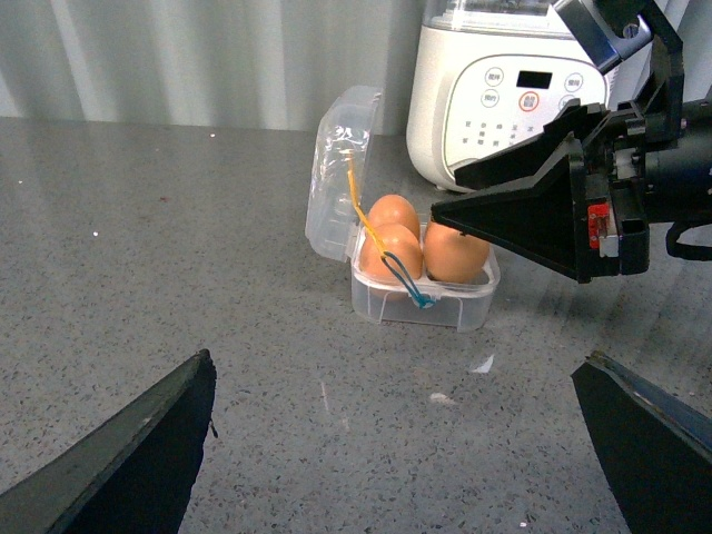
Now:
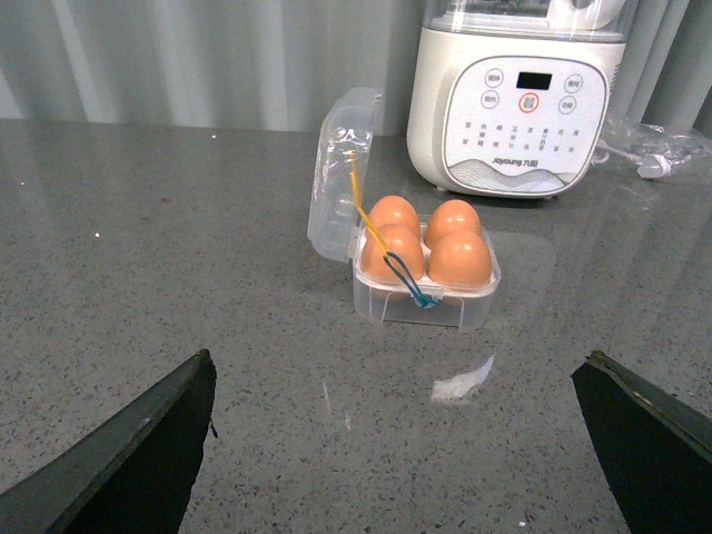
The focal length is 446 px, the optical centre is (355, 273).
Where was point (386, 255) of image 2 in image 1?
[383, 254]
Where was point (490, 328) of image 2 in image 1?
[490, 328]
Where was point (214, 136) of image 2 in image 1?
[212, 135]
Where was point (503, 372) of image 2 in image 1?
[503, 371]
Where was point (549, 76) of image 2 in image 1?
[549, 74]
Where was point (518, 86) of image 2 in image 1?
[519, 85]
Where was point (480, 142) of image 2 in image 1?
[479, 141]
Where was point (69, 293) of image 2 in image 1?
[67, 292]
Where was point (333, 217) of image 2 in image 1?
[331, 216]
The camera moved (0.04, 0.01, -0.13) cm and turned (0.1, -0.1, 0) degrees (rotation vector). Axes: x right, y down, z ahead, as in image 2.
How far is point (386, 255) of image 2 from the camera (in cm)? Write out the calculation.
Match in image 1: (383, 254)
Lens distortion: small
With the camera's turn undone = (383, 254) rotated by (-0.1, 0.1, 0) degrees = (384, 255)
Disparity in x = 384 - 386 = -2 px, too small to triangulate
Depth ≈ 27.8 cm
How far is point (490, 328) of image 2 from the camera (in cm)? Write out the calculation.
Match in image 1: (490, 328)
Lens distortion: small
With the camera's turn undone = (490, 328) rotated by (-0.1, 0.1, 0) degrees = (491, 329)
Disparity in x = 491 - 490 = 1 px, too small to triangulate
Depth ≈ 31.0 cm
